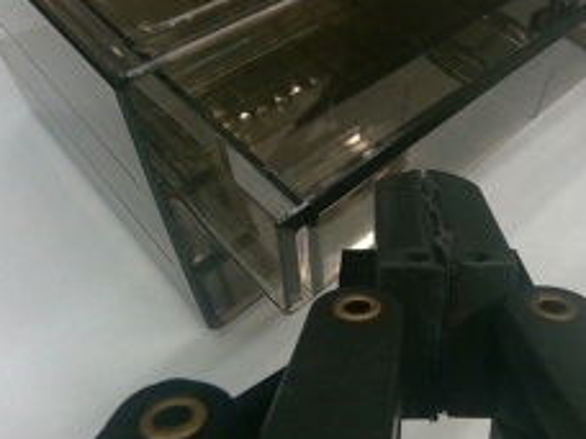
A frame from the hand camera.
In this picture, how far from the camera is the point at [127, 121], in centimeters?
10.1 cm
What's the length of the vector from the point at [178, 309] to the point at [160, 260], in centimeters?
1.9 cm
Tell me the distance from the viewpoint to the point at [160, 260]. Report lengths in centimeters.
18.0 cm
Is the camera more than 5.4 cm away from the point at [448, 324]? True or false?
True
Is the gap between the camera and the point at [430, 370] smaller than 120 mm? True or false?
True
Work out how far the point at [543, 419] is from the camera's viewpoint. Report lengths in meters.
0.059 m
